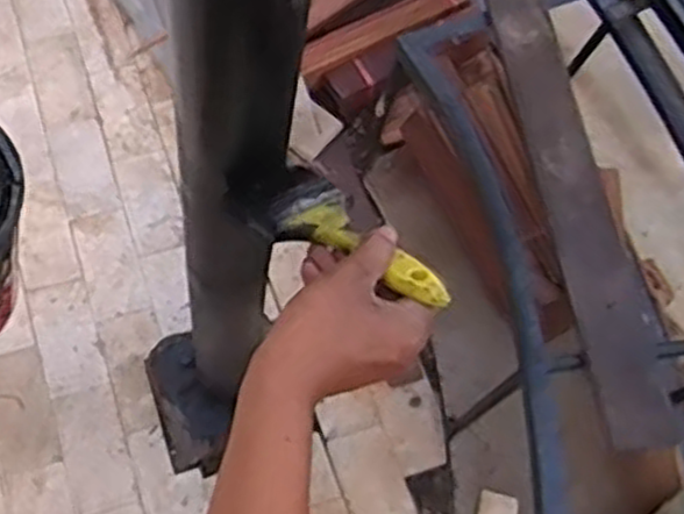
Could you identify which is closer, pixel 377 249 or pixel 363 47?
pixel 377 249

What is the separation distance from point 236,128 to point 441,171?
1.09 metres

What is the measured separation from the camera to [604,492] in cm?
149.0

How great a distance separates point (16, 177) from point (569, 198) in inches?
37.42

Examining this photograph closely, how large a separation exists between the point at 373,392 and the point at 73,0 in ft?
3.34

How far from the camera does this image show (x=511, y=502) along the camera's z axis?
147.1cm

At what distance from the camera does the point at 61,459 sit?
4.585ft

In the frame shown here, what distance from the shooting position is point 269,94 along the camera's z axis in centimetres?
58.8

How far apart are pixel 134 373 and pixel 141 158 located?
0.43m

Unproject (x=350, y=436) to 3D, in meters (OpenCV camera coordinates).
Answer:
(0.014, 0.310, 1.505)

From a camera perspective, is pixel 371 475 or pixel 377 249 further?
pixel 371 475

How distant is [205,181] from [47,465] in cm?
89.9

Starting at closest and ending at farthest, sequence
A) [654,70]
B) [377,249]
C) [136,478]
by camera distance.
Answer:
[377,249] → [136,478] → [654,70]

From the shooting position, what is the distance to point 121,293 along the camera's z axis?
1533 mm

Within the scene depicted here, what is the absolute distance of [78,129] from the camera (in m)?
1.64

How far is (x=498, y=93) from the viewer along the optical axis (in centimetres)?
174.8

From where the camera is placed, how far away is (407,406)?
1537 mm

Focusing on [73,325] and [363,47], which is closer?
[73,325]

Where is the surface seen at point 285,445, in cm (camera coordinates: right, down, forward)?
(-3.2, 10.6, 48.4)

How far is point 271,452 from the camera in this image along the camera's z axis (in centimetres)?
48.0

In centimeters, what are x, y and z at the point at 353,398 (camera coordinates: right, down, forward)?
(1.8, 24.8, 152.9)

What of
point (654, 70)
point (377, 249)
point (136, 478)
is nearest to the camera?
point (377, 249)

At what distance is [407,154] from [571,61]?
344mm
